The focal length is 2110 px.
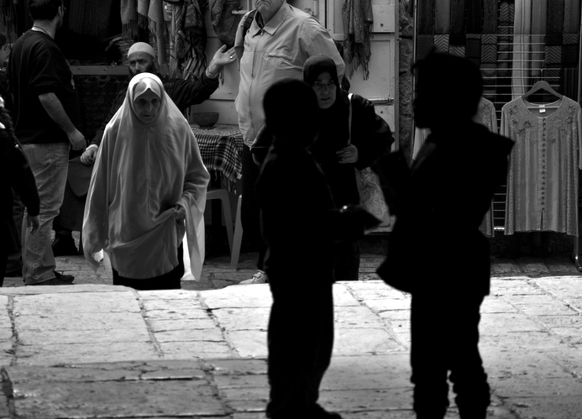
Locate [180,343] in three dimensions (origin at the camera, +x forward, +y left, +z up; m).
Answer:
(9.86, 0.51, -0.63)

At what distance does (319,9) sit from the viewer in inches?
647

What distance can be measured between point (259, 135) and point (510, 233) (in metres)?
5.24

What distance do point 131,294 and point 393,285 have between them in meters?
5.00

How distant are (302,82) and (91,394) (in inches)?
71.1

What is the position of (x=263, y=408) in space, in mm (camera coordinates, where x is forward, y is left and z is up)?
(7903, 104, -746)

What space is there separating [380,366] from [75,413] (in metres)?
1.88

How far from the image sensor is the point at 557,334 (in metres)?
10.4

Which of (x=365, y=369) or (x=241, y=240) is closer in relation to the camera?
(x=365, y=369)

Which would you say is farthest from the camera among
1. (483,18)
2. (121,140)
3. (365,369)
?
(483,18)

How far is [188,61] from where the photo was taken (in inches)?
683

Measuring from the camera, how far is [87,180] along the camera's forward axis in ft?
56.9

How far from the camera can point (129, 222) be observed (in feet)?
38.9

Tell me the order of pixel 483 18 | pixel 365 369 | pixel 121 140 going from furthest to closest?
pixel 483 18 > pixel 121 140 > pixel 365 369

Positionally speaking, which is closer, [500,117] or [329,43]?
[329,43]

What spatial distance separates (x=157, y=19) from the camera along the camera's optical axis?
692 inches

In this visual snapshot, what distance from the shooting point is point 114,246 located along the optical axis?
11952mm

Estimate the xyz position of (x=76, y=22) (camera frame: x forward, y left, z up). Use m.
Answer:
(21.58, 2.19, 1.92)

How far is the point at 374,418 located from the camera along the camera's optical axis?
7724mm

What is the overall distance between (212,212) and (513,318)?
6.89 meters

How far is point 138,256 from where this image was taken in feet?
39.4

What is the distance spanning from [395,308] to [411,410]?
326cm

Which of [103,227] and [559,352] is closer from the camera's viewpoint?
[559,352]
